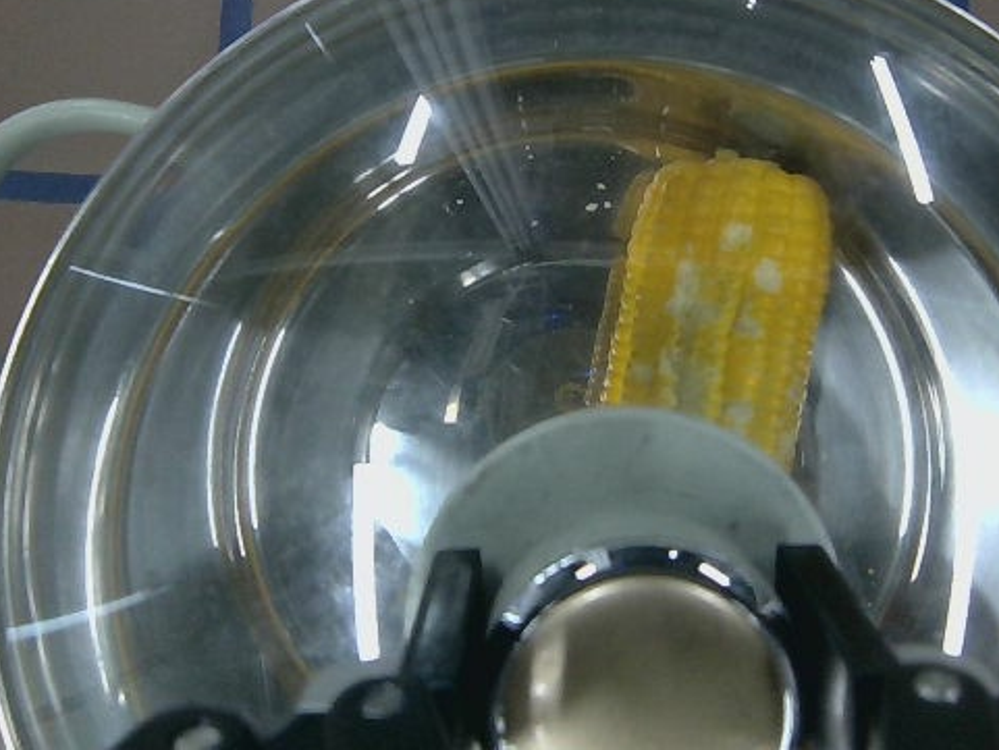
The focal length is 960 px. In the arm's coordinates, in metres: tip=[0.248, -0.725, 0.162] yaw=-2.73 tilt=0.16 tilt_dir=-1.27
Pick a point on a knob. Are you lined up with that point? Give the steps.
Knob: pixel (646, 686)
Going straight down, the gripper lands at: (630, 605)
Offset right in the picture ≈ -0.001 m
Offset up in the picture ≈ 0.000 m
Picture right, in the arm's axes = (cos(yaw), sin(yaw)) = (cos(-2.73), sin(-2.73)) = (-0.916, -0.400)
Picture up, in the arm's axes = (-sin(yaw), cos(yaw)) = (0.400, -0.916)
Move = offset right × picture right + offset up × picture up = -0.001 × (-0.916, -0.400) + 0.000 × (0.400, -0.916) = (0.001, 0.000) m
Goal = tip + move = (0.248, -0.725) + (0.001, 0.000) = (0.249, -0.725) m
Distance to move = √(0.001² + 0.000²) = 0.001 m
Lined up (within 0.02 m)? 0.001 < 0.02, so yes
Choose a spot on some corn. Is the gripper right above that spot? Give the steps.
Corn: pixel (721, 291)
Going straight down, the gripper lands at: (630, 605)
Offset right in the picture ≈ 0.027 m
Offset up in the picture ≈ 0.052 m
Picture right, in the arm's axes = (cos(yaw), sin(yaw)) = (cos(-2.73), sin(-2.73)) = (-0.916, -0.400)
Picture up, in the arm's axes = (-sin(yaw), cos(yaw)) = (0.400, -0.916)
Move = offset right × picture right + offset up × picture up = 0.027 × (-0.916, -0.400) + 0.052 × (0.400, -0.916) = (-0.004, -0.058) m
Goal = tip + move = (0.248, -0.725) + (-0.004, -0.058) = (0.244, -0.783) m
Distance to move = √((-0.004)² + (-0.058)²) = 0.058 m
Lined up (within 0.02 m)? 0.058 ≥ 0.02, so no
